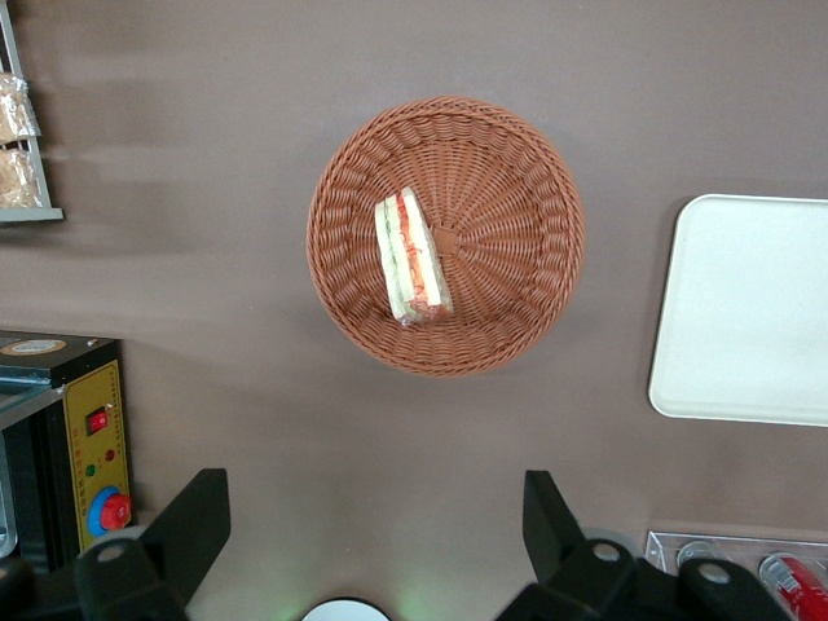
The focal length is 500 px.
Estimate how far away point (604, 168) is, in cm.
55.7
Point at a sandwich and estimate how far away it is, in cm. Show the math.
Pixel: (415, 283)
Edge pixels: (382, 265), (435, 249)
Size in the image = √((435 - 382)² + (265 - 249)²) = 55 px
Real size ≈ 5.6 cm
Distance from the camera = focal length · real size / size in the image = 500 · 5.6 / 55 = 50.9 cm
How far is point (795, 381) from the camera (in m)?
0.600
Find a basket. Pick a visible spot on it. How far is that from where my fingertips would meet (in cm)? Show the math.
Where the fingertips would meet: at (380, 478), depth ≈ 16.3 cm
Basket: at (496, 190), depth ≈ 55.3 cm
Forward = object depth - fingertip depth = 55.3 - 16.3 = 39.0 cm
Right of the fingertips ≈ 9.9 cm
Down from the fingertips ≈ -19.2 cm
Total distance = √(forward² + right² + down²) = √(39.0² + 9.9² + (-19.2)²) = 44.6 cm
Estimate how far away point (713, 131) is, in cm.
54.2
